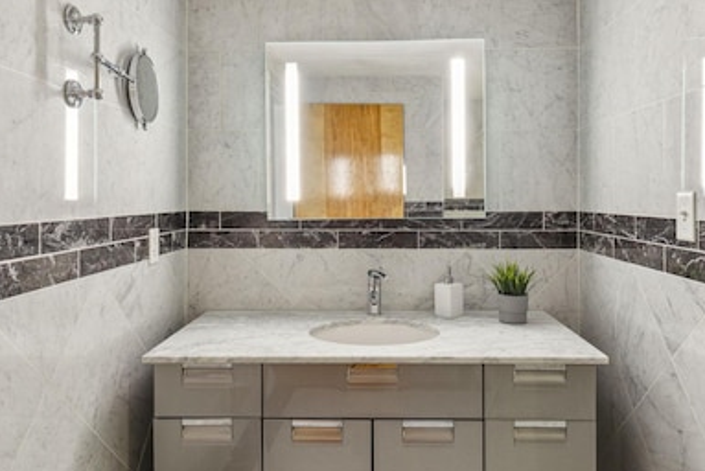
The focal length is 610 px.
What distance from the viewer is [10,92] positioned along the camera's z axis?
1355mm

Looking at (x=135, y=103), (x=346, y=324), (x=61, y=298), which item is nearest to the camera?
(x=61, y=298)

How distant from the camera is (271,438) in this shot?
6.19 feet

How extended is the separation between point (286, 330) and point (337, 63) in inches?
43.2

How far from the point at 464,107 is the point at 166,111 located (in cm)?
118

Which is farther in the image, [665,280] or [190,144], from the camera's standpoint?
[190,144]

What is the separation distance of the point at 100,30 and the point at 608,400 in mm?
2077

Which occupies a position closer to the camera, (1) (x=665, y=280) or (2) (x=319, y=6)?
(1) (x=665, y=280)

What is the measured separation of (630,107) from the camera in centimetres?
201

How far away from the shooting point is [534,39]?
2.49 m

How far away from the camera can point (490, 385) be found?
6.07ft

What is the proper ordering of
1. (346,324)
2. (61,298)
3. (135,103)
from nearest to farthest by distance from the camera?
(61,298), (135,103), (346,324)

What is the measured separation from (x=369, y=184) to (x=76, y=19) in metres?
1.27

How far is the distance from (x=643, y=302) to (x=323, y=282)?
1218 millimetres

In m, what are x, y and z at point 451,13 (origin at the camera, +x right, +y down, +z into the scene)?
(0.41, -0.91, 2.49)

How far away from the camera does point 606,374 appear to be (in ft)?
7.34

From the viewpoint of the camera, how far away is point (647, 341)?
1.89 m

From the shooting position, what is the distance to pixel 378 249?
100 inches

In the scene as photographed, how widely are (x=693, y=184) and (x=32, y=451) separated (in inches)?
69.8

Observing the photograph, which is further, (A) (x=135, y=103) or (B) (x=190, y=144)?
(B) (x=190, y=144)

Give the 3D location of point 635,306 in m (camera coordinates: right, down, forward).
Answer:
(0.92, 0.23, 1.98)

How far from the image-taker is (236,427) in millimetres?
1888

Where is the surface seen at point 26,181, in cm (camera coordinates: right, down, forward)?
(-75, -12, 142)
